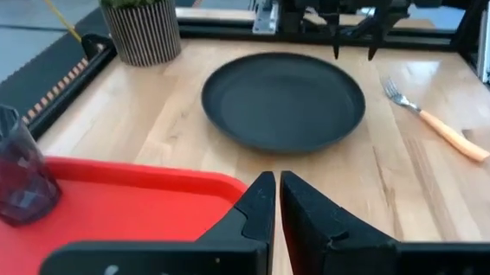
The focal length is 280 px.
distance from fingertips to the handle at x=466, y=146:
39.7 cm
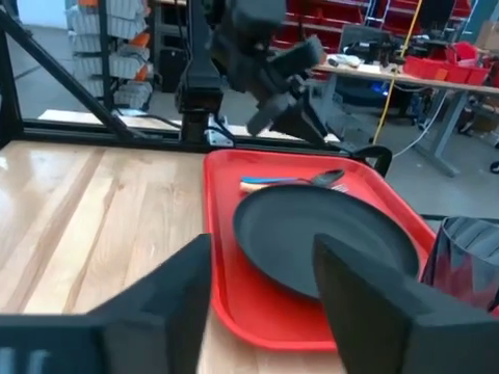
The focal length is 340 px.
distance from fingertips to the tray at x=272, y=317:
27.4 cm
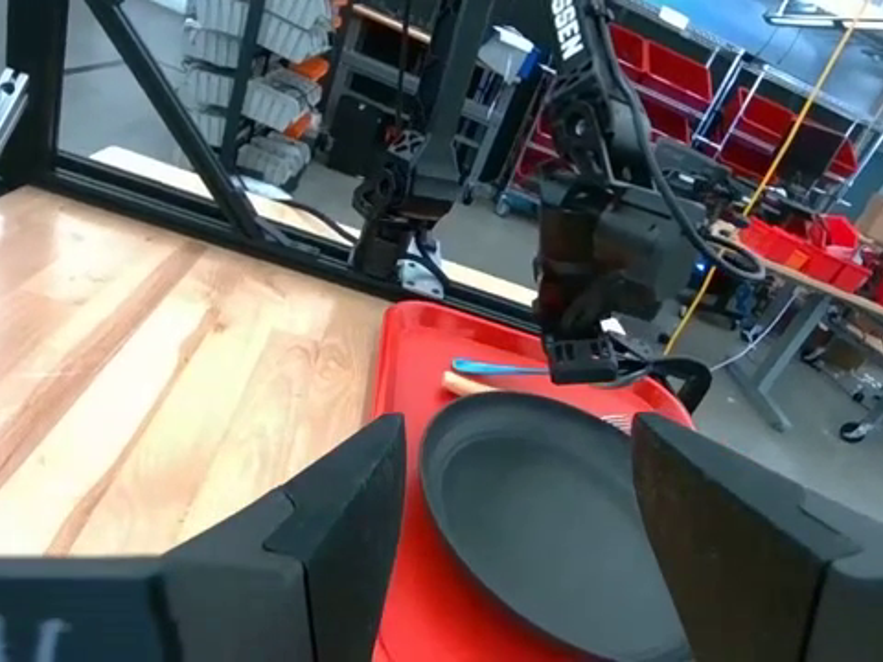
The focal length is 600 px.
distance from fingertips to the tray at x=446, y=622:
26.4 cm
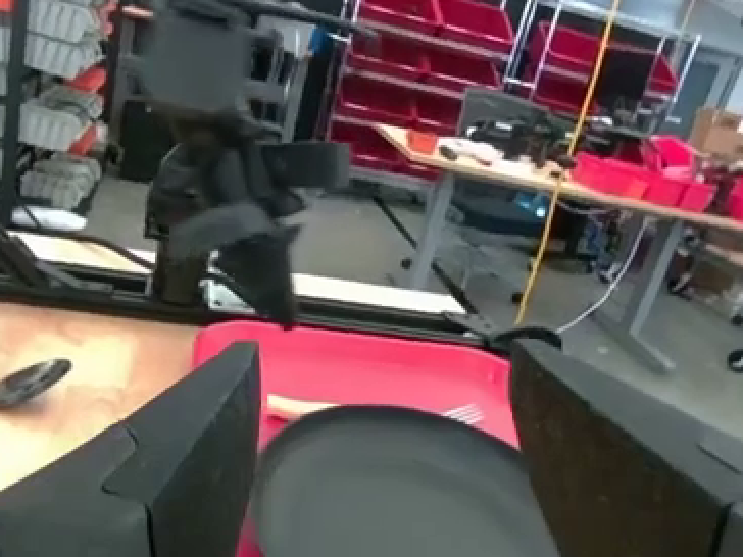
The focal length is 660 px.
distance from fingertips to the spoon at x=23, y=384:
44.2 cm
